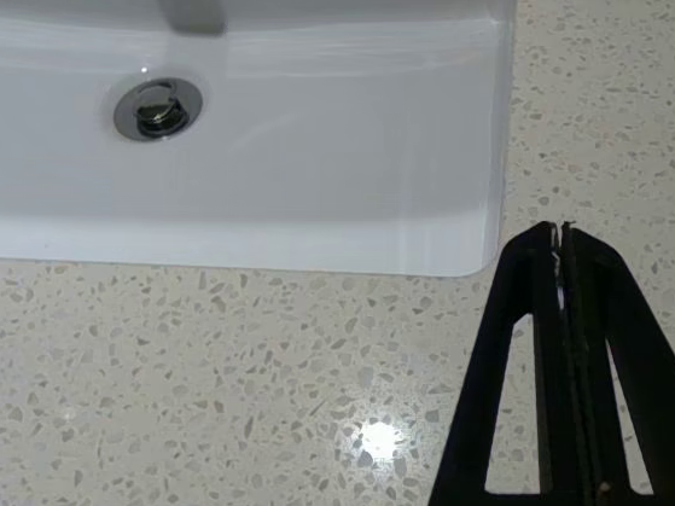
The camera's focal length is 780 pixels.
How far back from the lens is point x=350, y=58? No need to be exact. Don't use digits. Forty-seven centimetres
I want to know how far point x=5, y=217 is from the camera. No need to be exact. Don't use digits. Forty-five centimetres
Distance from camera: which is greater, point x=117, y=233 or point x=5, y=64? Point x=5, y=64
